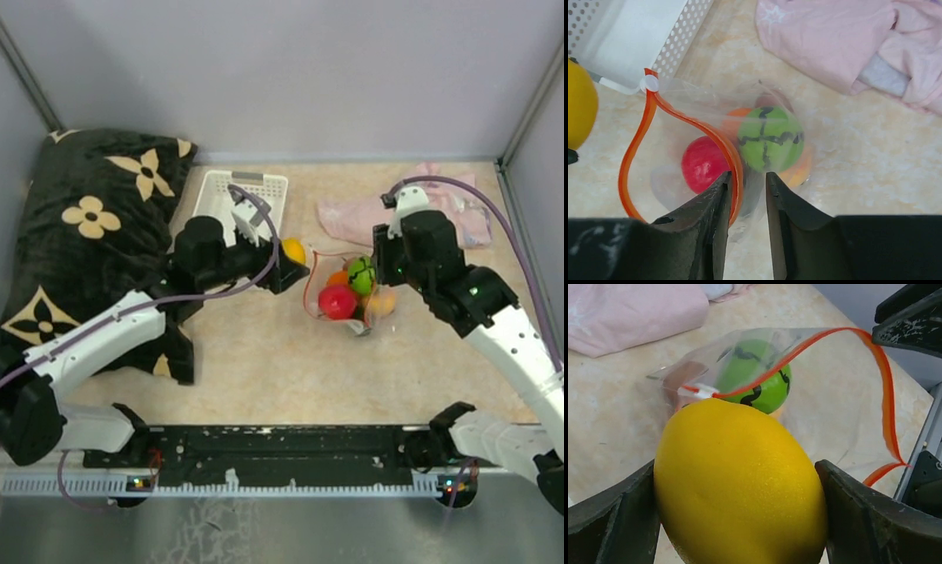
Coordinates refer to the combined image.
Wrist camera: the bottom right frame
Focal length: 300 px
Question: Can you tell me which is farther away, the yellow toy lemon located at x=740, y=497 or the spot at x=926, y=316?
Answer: spot at x=926, y=316

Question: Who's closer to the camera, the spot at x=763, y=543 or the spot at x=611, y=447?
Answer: spot at x=763, y=543

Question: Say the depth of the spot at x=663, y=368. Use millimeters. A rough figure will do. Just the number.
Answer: 410

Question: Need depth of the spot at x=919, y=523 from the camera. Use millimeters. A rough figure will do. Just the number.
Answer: 75

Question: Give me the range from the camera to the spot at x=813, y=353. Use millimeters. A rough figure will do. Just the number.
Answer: 547

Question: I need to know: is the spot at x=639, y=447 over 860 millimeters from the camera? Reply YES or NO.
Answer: NO.

